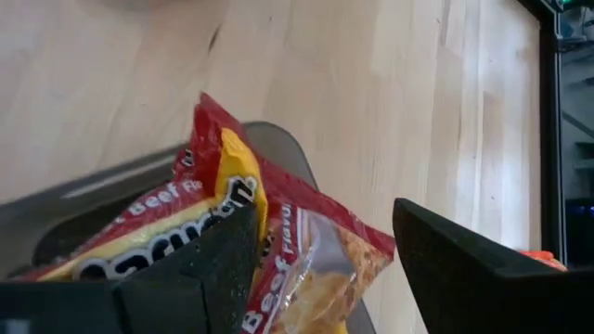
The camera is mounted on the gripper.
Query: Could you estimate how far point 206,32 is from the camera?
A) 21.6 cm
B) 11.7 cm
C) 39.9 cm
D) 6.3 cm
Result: A) 21.6 cm
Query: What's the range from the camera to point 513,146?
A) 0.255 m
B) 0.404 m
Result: B) 0.404 m
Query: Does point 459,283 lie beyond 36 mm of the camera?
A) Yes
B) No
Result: A) Yes
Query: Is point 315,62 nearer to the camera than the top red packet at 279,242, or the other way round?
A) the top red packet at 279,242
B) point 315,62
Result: A) the top red packet at 279,242
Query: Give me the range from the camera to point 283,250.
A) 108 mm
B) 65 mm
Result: A) 108 mm
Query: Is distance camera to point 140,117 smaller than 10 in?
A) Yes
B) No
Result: A) Yes
